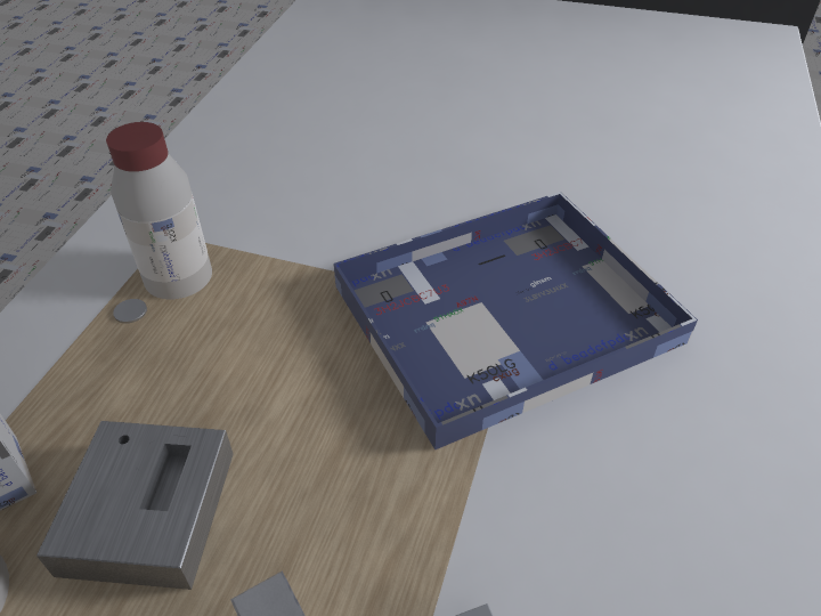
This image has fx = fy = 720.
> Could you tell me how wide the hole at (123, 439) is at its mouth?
0.005 m.
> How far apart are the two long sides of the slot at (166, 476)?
0.013 m.
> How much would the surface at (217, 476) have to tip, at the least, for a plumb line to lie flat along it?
1 degree.
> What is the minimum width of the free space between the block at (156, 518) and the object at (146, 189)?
0.109 m.
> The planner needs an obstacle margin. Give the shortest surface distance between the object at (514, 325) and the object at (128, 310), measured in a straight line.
0.118 m.
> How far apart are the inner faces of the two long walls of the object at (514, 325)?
0.134 m.
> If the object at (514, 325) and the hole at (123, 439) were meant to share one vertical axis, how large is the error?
0.227 m.
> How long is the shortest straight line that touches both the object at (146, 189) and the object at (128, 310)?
0.008 m.
